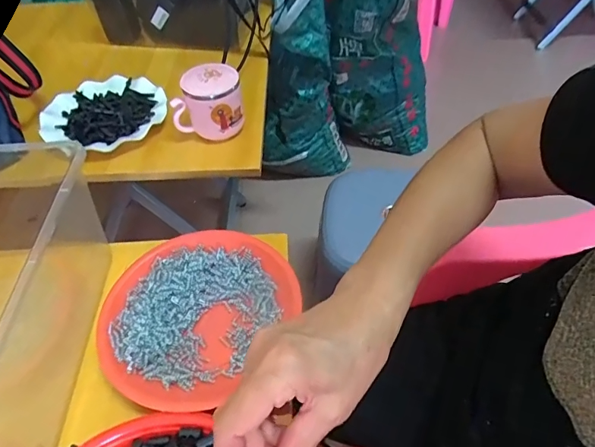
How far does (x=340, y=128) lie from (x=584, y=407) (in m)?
1.078

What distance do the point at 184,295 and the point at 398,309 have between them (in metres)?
0.248

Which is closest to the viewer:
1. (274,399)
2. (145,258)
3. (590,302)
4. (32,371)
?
(274,399)

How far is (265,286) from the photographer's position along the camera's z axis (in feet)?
1.502

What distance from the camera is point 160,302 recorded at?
0.443 m

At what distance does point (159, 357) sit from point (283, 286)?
0.446ft

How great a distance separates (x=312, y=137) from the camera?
3.913 ft

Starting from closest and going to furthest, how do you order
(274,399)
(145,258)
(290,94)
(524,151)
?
(274,399), (524,151), (145,258), (290,94)

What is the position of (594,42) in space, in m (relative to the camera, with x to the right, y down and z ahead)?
(1.253, -0.764, 1.846)

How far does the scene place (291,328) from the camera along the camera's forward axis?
26.3cm

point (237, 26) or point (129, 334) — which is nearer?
point (129, 334)

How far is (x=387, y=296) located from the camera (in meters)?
0.292

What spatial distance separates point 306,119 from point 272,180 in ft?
0.703

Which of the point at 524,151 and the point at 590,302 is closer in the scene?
the point at 590,302

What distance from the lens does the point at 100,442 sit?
355mm

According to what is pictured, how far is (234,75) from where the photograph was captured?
0.602 metres

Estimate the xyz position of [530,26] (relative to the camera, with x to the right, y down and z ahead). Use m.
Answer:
(1.065, -0.898, 1.996)

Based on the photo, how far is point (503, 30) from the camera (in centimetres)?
178.7

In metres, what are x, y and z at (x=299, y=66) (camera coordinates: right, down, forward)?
(0.004, -0.364, 1.015)

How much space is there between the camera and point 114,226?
0.916 m

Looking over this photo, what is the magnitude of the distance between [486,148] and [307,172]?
0.901m

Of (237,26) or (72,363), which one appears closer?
(72,363)

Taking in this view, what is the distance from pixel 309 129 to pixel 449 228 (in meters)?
0.853
